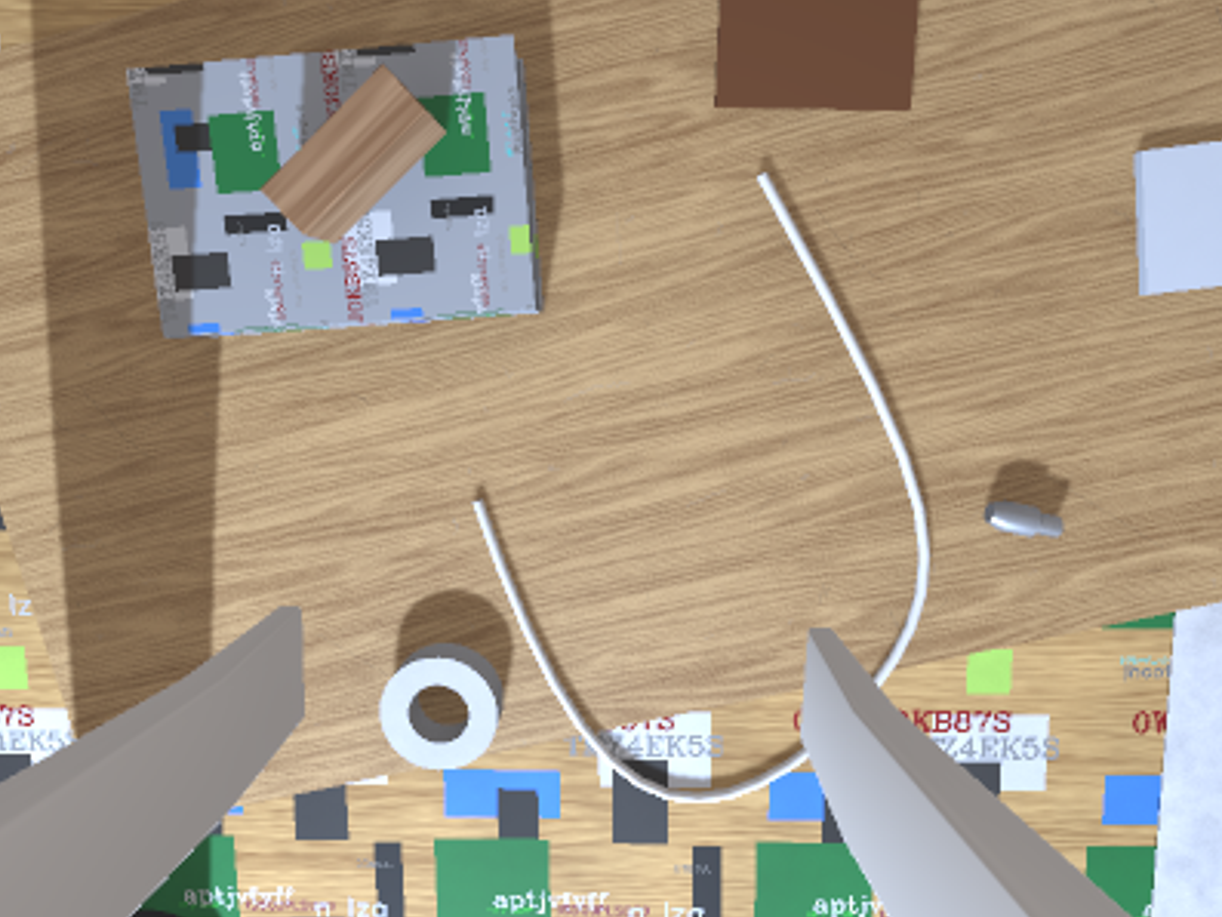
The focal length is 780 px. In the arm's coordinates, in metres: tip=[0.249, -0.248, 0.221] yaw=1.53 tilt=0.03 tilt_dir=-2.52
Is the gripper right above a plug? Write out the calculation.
Plug: pixel (1023, 518)
Spot straight below the gripper: (608, 448)
Gap right in the image ≈ 0.206 m
Gap up in the image ≈ -0.025 m
Image right, in the arm's axes = (cos(yaw), sin(yaw)) = (cos(1.53), sin(1.53)) = (0.041, 0.999)
Image up, in the arm's axes = (-sin(yaw), cos(yaw)) = (-0.999, 0.041)
Move = gap right × image right + gap up × image up = 0.206 × (0.041, 0.999) + (-0.025) × (-0.999, 0.041) = (0.033, 0.205) m
Goal = tip + move = (0.249, -0.248) + (0.033, 0.205) = (0.282, -0.043) m
Length of the move = √(0.033² + 0.205²) = 0.208 m
Lined up (within 0.02 m)? 0.208 ≥ 0.02, so no
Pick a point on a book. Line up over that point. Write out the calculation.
Book: pixel (392, 250)
Spot straight below the gripper: (608, 448)
Gap right in the image ≈ -0.104 m
Gap up in the image ≈ 0.094 m
Image right, in the arm's axes = (cos(yaw), sin(yaw)) = (cos(1.53), sin(1.53)) = (0.041, 0.999)
Image up, in the arm's axes = (-sin(yaw), cos(yaw)) = (-0.999, 0.041)
Move = gap right × image right + gap up × image up = -0.104 × (0.041, 0.999) + 0.094 × (-0.999, 0.041) = (-0.098, -0.100) m
Goal = tip + move = (0.249, -0.248) + (-0.098, -0.100) = (0.151, -0.348) m
Length of the move = √((-0.098)² + (-0.100)²) = 0.140 m
Lined up before moving (within 0.02 m)? 0.140 ≥ 0.02, so no
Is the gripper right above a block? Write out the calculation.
Block: pixel (355, 158)
Spot straight below the gripper: (608, 448)
Gap right in the image ≈ -0.108 m
Gap up in the image ≈ 0.128 m
Image right, in the arm's axes = (cos(yaw), sin(yaw)) = (cos(1.53), sin(1.53)) = (0.041, 0.999)
Image up, in the arm's axes = (-sin(yaw), cos(yaw)) = (-0.999, 0.041)
Move = gap right × image right + gap up × image up = -0.108 × (0.041, 0.999) + 0.128 × (-0.999, 0.041) = (-0.132, -0.103) m
Goal = tip + move = (0.249, -0.248) + (-0.132, -0.103) = (0.117, -0.351) m
Length of the move = √((-0.132)² + (-0.103)²) = 0.167 m
Lined up (within 0.02 m)? 0.167 ≥ 0.02, so no
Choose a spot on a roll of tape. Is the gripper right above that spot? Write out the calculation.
Roll of tape: pixel (429, 733)
Spot straight below the gripper: (608, 448)
Gap right in the image ≈ -0.090 m
Gap up in the image ≈ -0.155 m
Image right, in the arm's axes = (cos(yaw), sin(yaw)) = (cos(1.53), sin(1.53)) = (0.041, 0.999)
Image up, in the arm's axes = (-sin(yaw), cos(yaw)) = (-0.999, 0.041)
Move = gap right × image right + gap up × image up = -0.090 × (0.041, 0.999) + (-0.155) × (-0.999, 0.041) = (0.151, -0.096) m
Goal = tip + move = (0.249, -0.248) + (0.151, -0.096) = (0.400, -0.344) m
Length of the move = √(0.151² + (-0.096)²) = 0.179 m
Lined up (within 0.02 m)? 0.179 ≥ 0.02, so no
